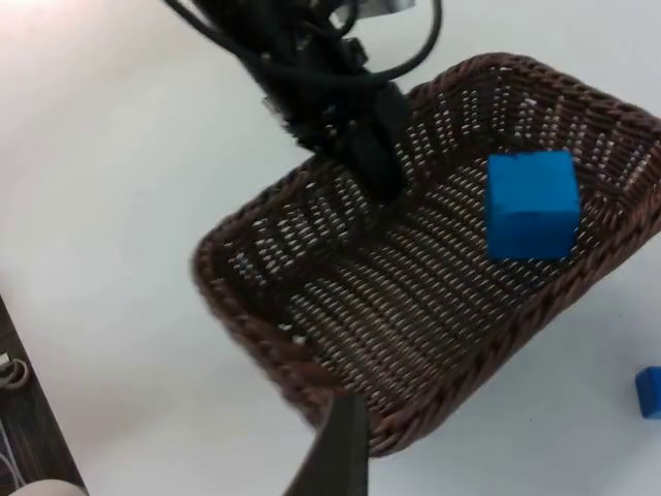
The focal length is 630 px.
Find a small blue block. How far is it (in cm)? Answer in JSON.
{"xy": [649, 391], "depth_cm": 43.3}
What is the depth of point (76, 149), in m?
0.57
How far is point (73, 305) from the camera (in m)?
0.51
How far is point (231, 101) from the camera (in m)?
0.59
